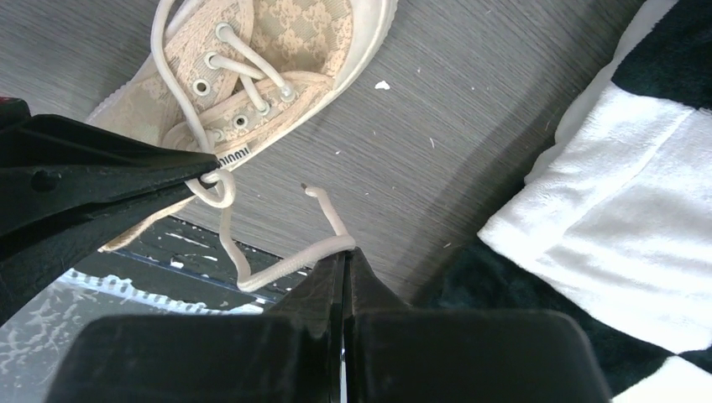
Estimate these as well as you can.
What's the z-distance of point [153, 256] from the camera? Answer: 340 mm from the camera.
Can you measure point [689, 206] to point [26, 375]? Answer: 661 mm
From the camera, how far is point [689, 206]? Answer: The depth is 196 mm.
